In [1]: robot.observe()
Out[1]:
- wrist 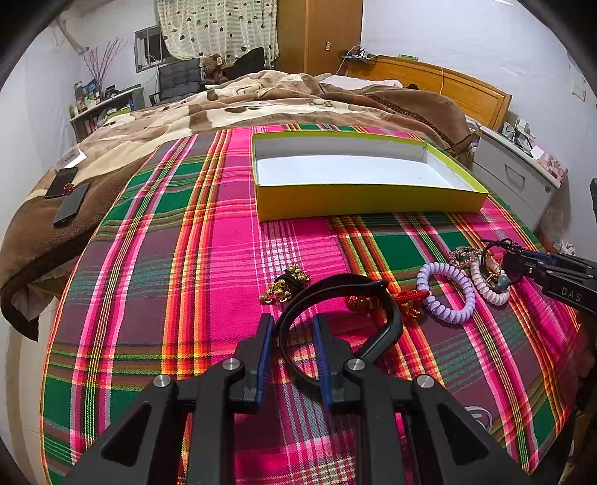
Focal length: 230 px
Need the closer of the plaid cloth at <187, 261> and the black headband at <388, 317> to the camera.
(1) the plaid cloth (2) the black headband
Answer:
2
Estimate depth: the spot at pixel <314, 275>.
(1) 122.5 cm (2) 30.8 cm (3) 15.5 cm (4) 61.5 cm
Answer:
3
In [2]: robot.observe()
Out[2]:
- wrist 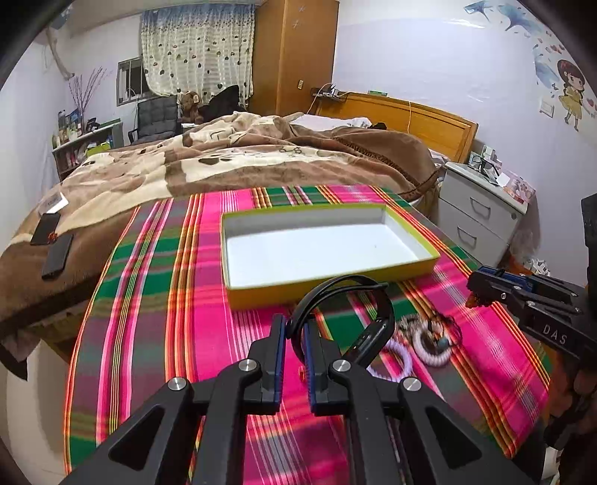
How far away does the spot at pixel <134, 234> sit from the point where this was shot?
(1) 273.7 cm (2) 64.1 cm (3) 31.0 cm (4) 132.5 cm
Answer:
3
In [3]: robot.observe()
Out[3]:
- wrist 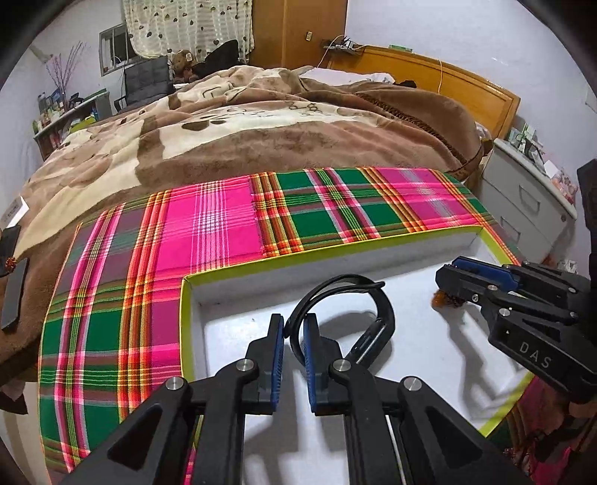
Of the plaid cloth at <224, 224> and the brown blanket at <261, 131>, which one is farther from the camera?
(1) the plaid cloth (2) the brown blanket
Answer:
2
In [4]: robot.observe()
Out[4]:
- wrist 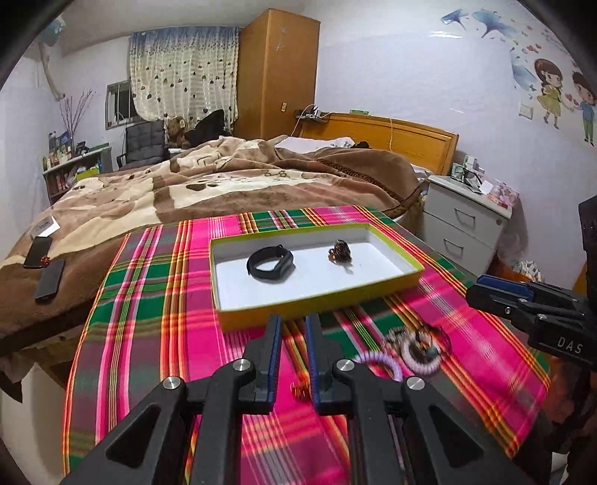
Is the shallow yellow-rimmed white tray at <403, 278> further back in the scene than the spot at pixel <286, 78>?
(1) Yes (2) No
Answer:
2
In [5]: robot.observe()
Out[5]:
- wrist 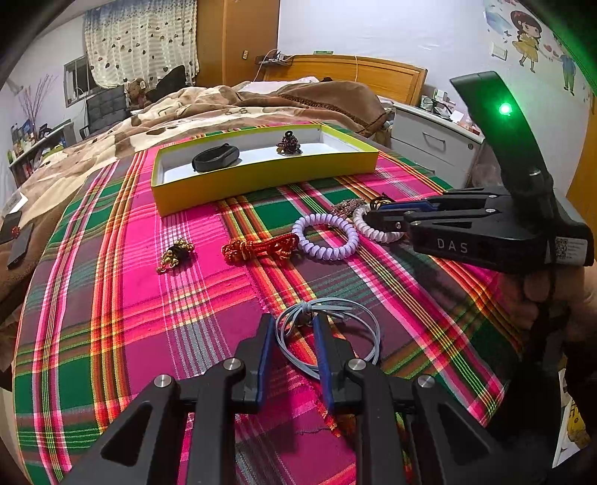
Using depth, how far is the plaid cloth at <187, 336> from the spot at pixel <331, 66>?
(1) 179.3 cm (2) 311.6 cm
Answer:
1
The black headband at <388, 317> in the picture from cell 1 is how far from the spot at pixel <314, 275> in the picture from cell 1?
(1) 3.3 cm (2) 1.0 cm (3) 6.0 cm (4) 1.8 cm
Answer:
3
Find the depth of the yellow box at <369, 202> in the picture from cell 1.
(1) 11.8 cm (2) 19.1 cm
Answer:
2
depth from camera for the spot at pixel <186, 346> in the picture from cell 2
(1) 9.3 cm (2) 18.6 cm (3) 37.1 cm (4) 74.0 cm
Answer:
2
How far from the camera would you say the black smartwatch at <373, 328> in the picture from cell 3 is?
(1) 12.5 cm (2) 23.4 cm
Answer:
1
